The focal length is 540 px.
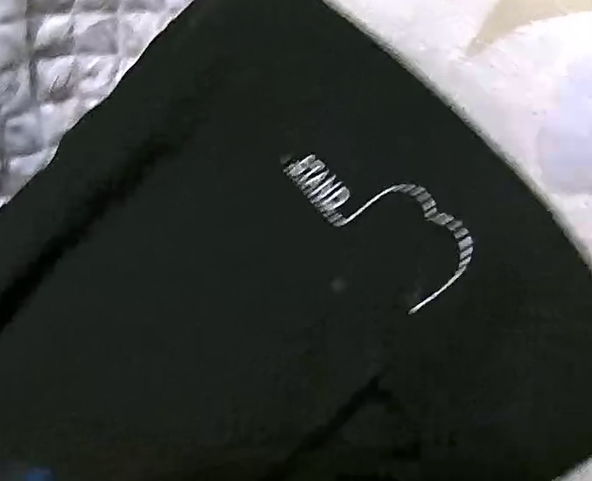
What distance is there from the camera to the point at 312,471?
108 millimetres

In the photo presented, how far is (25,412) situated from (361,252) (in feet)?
0.430

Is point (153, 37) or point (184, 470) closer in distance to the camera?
point (184, 470)

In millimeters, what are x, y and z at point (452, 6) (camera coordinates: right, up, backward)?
(60, 88, -183)

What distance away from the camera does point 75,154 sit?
267mm

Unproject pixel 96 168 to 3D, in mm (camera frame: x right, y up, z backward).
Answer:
(-88, 34, -230)

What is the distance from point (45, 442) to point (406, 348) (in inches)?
4.70

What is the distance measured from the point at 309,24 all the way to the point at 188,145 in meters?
0.067

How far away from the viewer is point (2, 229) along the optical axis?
27.1cm

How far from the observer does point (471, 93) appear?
0.158 metres

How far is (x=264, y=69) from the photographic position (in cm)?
19.7

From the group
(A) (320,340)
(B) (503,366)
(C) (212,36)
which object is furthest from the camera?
(C) (212,36)

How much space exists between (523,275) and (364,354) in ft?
0.131

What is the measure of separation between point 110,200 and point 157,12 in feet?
0.618

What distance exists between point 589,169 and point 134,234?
6.01 inches

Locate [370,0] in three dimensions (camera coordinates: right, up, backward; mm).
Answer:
(33, 101, -209)

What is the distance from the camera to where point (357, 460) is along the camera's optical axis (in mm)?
106

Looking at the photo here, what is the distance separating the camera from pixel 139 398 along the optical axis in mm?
142

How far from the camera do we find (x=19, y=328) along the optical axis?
207mm

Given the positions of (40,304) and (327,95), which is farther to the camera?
(40,304)

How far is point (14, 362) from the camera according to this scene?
0.192 metres

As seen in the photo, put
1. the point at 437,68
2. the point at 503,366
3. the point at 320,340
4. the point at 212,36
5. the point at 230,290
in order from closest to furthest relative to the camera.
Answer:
the point at 503,366, the point at 320,340, the point at 230,290, the point at 437,68, the point at 212,36

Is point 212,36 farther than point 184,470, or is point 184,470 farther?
point 212,36
